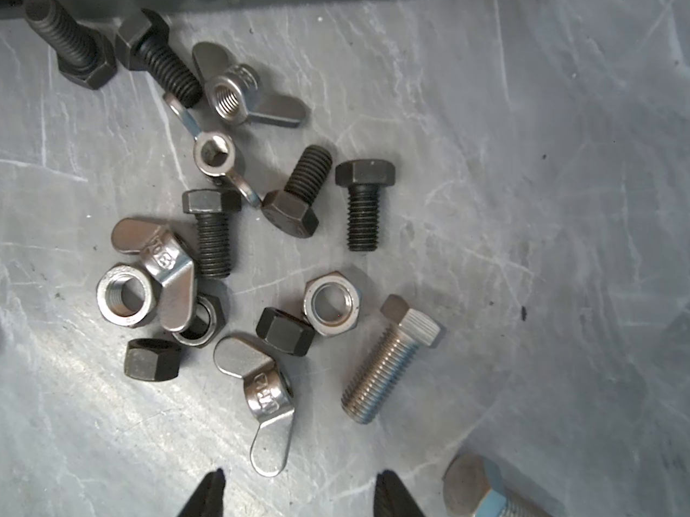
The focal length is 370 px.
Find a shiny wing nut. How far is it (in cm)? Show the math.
Location: (241, 360)
Edges: (239, 338), (284, 465)
Size in pixels = sqrt((284 - 239)**2 + (465 - 338)**2) = 135 px
True size ~ 5.5 cm
Depth = focal length * true size / size in pixels = 370 * 5.5 / 135 = 15.1 cm
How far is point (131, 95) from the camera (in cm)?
16.6
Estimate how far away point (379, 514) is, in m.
0.089
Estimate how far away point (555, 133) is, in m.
0.161
